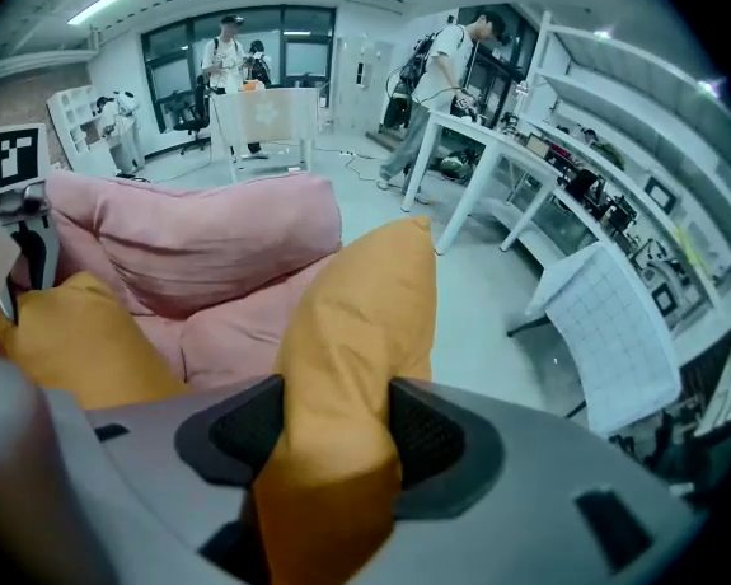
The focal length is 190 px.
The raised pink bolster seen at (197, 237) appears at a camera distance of 0.7 ft.
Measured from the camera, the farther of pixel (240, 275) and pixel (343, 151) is pixel (343, 151).
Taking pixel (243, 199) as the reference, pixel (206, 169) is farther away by 4.4 ft.
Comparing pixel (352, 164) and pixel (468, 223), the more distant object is pixel (352, 164).
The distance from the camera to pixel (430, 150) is 3.6 ft.
